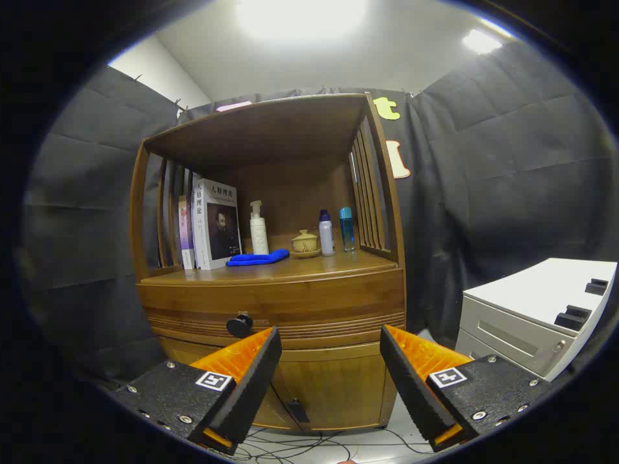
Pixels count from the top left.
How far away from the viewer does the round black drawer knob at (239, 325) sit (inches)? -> 9.7
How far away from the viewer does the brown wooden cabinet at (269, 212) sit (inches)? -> 25.8
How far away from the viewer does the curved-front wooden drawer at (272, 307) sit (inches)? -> 11.1
